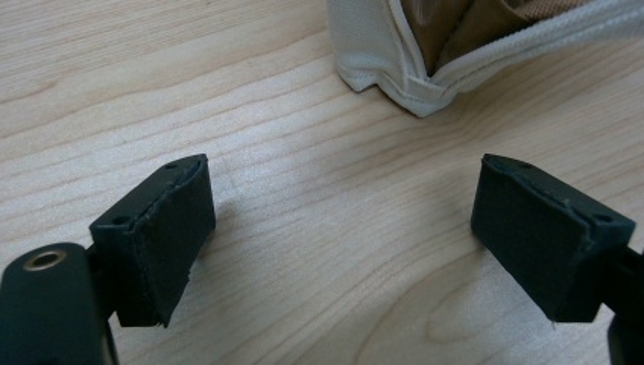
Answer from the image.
### distance camera the spot at pixel column 348, row 43
10.7 cm.

### Is the spot at pixel column 505, row 292 nearer than 4 cm to the camera or not? (yes/no)
No.

### Is it the spot at pixel column 113, row 279 or the spot at pixel column 286, row 19 that's farther from the camera?
The spot at pixel column 286, row 19.

### the depth at the spot at pixel column 337, row 311?
9.0 cm.

### Please determine how far apart the spot at pixel column 348, row 43 and the spot at pixel column 615, row 73 are.
10.9 cm.

### What is the Euclidean distance between the spot at pixel column 641, row 163 and the spot at pixel column 505, row 292?
7.2 cm.

### Give me the depth of the spot at pixel column 615, row 73.
12.9 cm.

### Say how far the spot at pixel column 113, row 279 is from the spot at pixel column 337, row 311.
5.5 cm.

